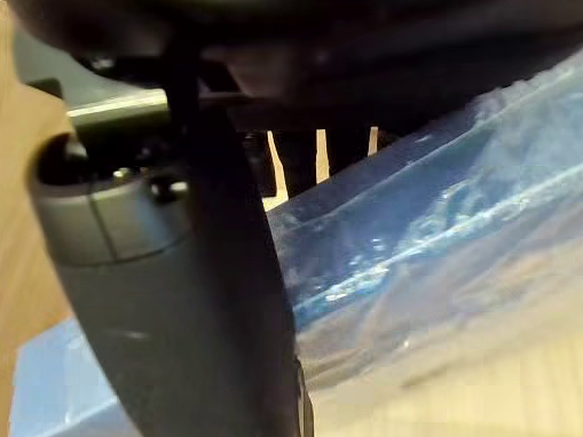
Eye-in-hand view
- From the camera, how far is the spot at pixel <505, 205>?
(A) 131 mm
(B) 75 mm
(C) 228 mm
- (B) 75 mm
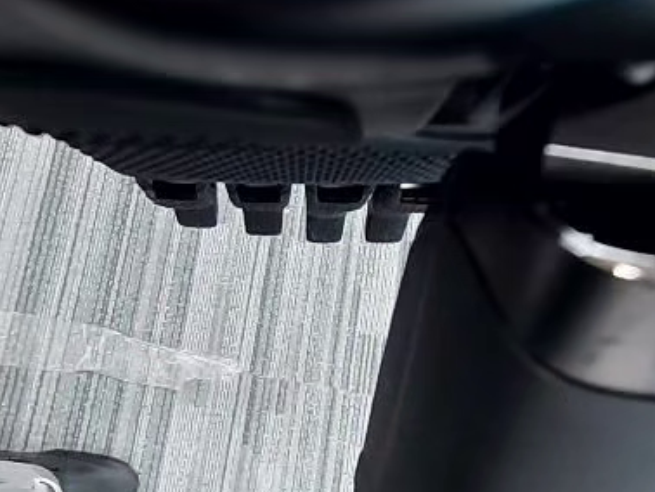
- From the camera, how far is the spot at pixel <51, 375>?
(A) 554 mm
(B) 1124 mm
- (A) 554 mm
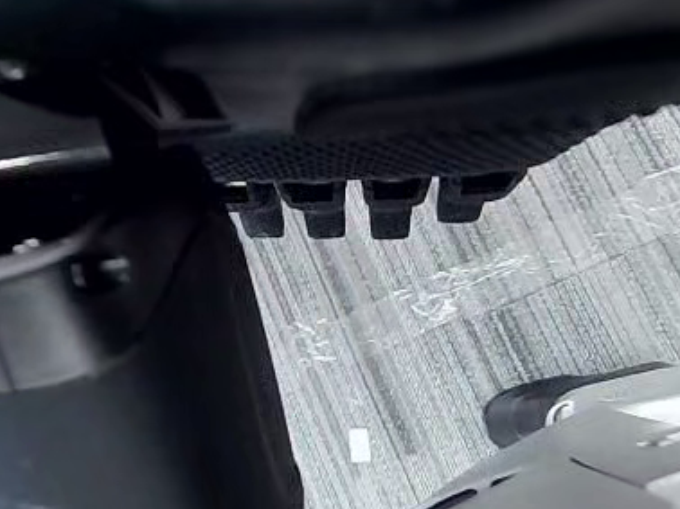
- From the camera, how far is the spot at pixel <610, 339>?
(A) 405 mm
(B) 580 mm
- (B) 580 mm
